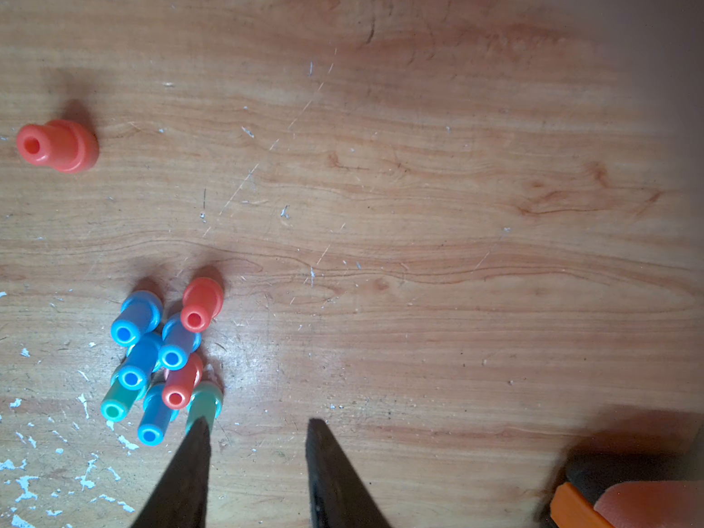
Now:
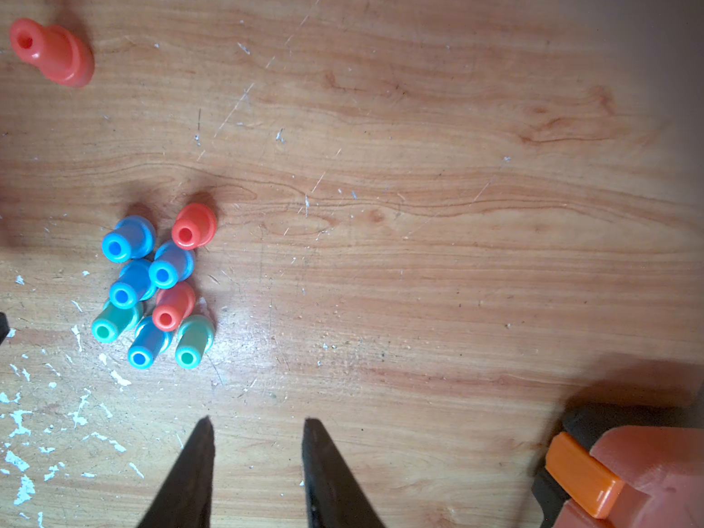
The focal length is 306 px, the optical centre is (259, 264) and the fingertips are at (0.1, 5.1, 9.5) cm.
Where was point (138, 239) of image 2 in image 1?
[146, 317]
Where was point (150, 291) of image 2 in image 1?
[158, 363]
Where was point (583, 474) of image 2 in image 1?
out of view
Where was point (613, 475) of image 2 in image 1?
out of view
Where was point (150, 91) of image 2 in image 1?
[155, 172]
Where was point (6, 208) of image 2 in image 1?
[11, 285]
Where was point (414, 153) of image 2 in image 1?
[417, 226]
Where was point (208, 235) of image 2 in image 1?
[215, 310]
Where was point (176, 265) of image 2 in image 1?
[185, 346]
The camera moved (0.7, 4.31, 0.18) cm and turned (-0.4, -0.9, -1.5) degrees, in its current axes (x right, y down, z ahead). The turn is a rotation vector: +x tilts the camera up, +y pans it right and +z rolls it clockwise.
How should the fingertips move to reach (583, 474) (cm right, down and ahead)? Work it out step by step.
In image 1: out of view, so can't triangulate
Estimated depth ≈ 21.4 cm
Right of the camera ≈ 22.7 cm
Down from the camera ≈ 13.7 cm
From the fingertips = (right, down, depth) - fingertips = (22.7, 13.7, 21.4) - (0.1, 5.1, 9.5) = (22.6, 8.6, 11.9) cm
Between the fingers? no
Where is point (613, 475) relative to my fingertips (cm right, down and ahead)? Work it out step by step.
In image 1: out of view, so can't triangulate
Estimated depth ≈ 20.0 cm
Right of the camera ≈ 23.2 cm
Down from the camera ≈ 12.8 cm
From the fingertips = (right, down, depth) - fingertips = (23.2, 12.8, 20.0) - (0.1, 5.1, 9.5) = (23.1, 7.7, 10.5) cm
Between the fingers? no
